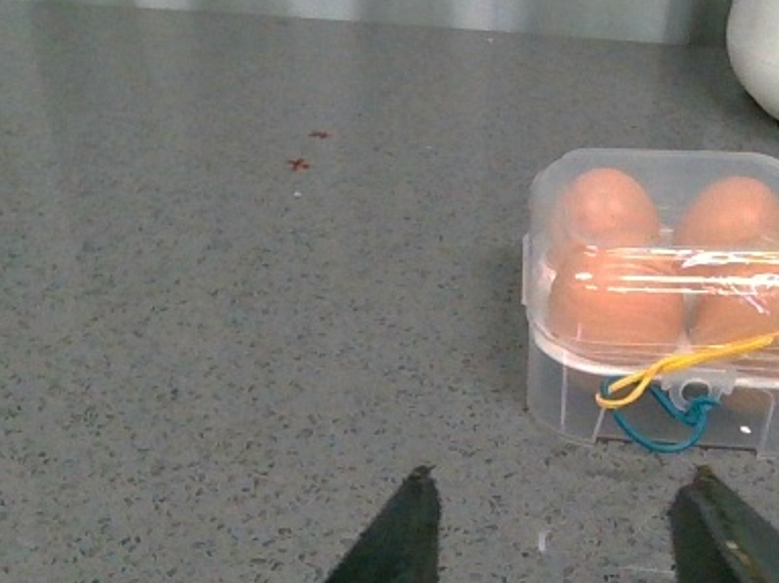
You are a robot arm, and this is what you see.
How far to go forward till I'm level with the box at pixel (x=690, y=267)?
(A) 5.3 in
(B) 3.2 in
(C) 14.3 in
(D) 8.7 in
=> A
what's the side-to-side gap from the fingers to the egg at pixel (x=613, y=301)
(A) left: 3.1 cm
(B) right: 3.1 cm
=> B
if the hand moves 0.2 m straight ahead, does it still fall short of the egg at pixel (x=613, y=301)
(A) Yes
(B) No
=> B
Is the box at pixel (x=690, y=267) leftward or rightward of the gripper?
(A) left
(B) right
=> B
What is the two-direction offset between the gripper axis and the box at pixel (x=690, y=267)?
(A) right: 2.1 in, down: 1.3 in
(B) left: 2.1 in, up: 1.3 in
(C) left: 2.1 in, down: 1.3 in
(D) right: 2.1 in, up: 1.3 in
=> A
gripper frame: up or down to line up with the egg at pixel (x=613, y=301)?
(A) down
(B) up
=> A
